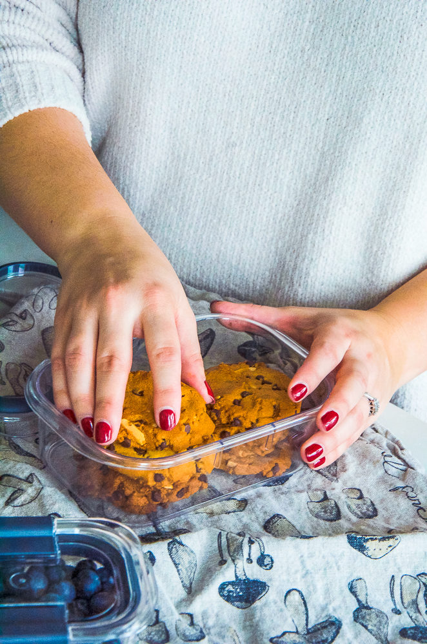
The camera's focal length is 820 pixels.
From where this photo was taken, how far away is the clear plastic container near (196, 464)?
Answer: Close to 47.7 centimeters.
